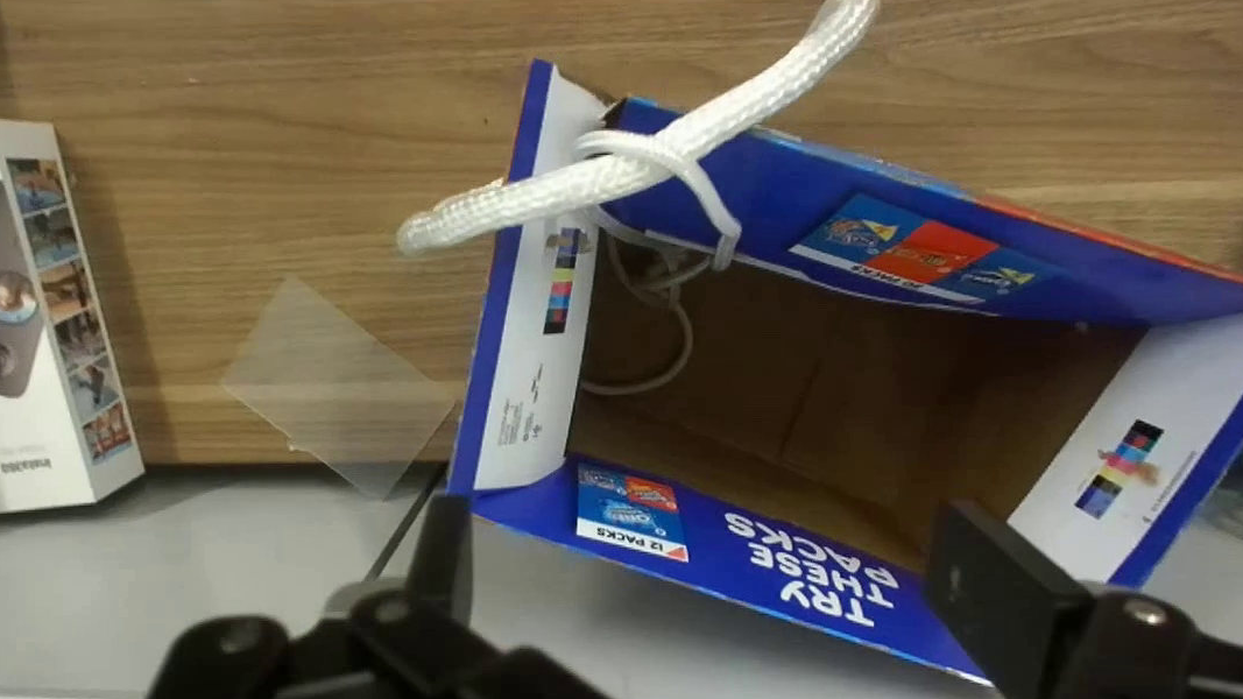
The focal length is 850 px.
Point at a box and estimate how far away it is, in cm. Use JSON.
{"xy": [960, 350], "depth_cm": 51.0}
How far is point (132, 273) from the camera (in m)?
0.555
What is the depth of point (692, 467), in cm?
46.6
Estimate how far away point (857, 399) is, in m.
0.524
